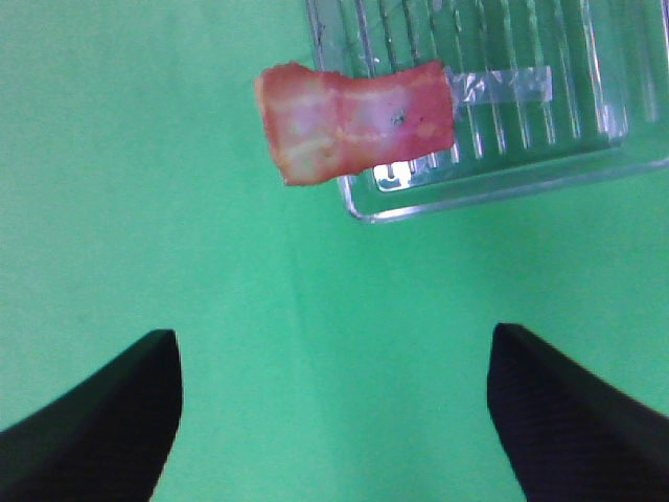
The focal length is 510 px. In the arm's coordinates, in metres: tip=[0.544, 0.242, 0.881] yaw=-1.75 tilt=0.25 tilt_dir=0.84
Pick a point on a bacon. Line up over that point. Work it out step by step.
Bacon: pixel (332, 124)
Spot straight below the gripper: (389, 225)
Offset right in the image ≈ -0.020 m
Offset up in the image ≈ 0.052 m
Image right, in the arm's axes = (cos(yaw), sin(yaw)) = (cos(-1.75), sin(-1.75)) = (-0.178, -0.984)
Image up, in the arm's axes = (-sin(yaw), cos(yaw)) = (0.984, -0.178)
Move = offset right * image right + offset up * image up = -0.020 * (-0.178, -0.984) + 0.052 * (0.984, -0.178) = (0.055, 0.010) m
New position = tip + move = (0.544, 0.242) + (0.055, 0.010) = (0.599, 0.252) m
Distance to move = sqrt(0.055^2 + 0.010^2) = 0.056 m
Already lined up (within 0.02 m)? 0.056 >= 0.02, so no
